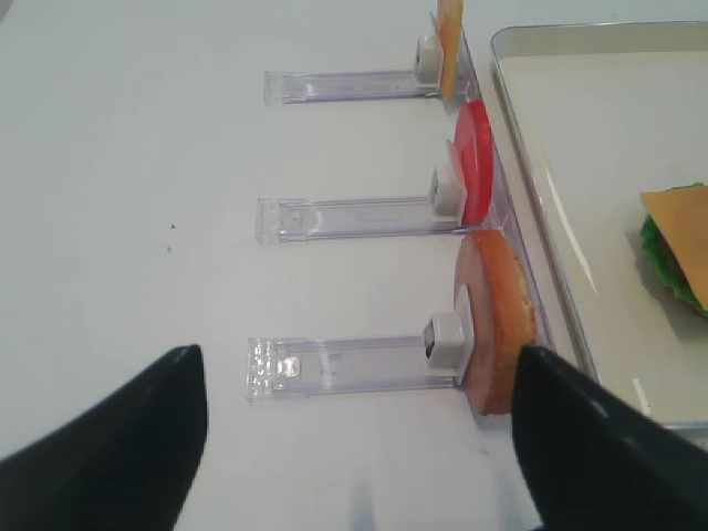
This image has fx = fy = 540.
[request] Along the direction of approach, how far does the cheese @ (679, 209) lie ahead of the tips in centimeters? Format: JSON
[reply] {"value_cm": 22.2}
[request] What's the straight-line gap from fingertip to the tray @ (605, 102) in centimeters? Format: JSON
[reply] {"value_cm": 43.5}
[request] Which way is the cheese @ (679, 209) from the gripper, left or right? Format: JSON
[reply] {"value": "right"}
